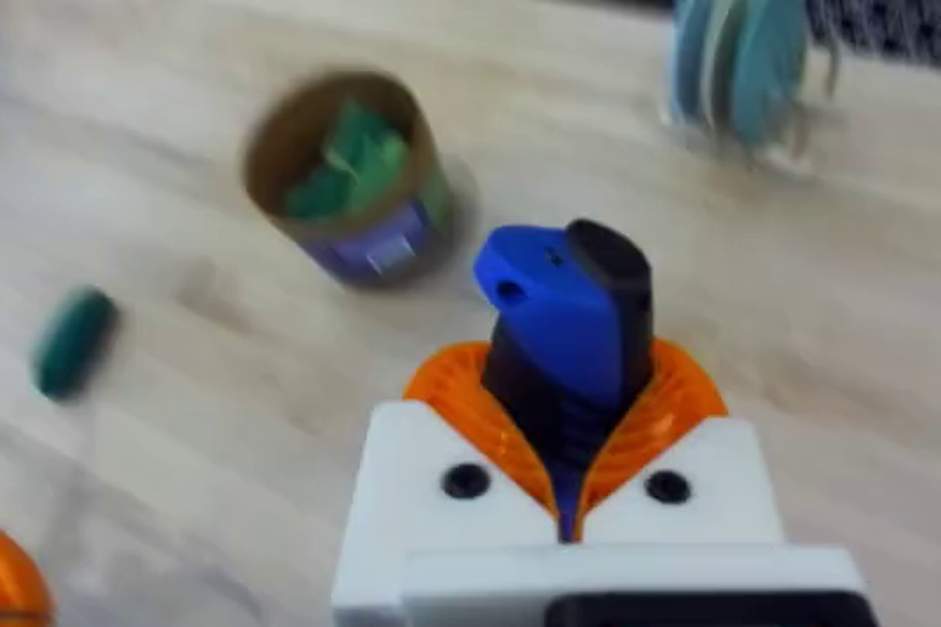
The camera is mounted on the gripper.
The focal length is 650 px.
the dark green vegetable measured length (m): 0.091
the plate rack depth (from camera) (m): 0.503
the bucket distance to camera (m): 0.452
